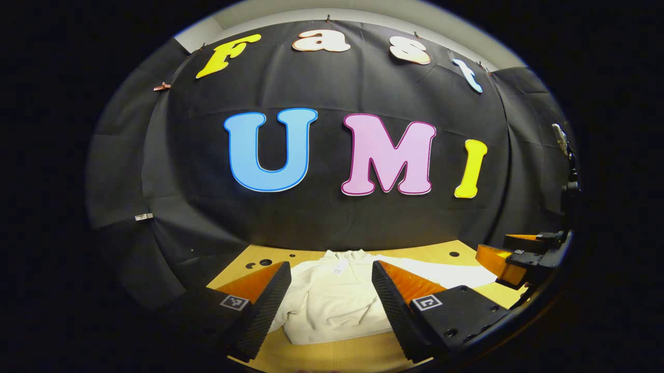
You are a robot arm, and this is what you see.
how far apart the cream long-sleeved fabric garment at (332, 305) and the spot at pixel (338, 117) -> 67.9 cm
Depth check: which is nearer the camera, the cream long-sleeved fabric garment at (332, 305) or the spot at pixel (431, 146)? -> the cream long-sleeved fabric garment at (332, 305)
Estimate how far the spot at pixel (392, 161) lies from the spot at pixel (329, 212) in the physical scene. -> 31.4 cm
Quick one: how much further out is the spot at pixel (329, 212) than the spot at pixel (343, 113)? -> 9.7 cm
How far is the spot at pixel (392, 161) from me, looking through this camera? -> 56.2 cm
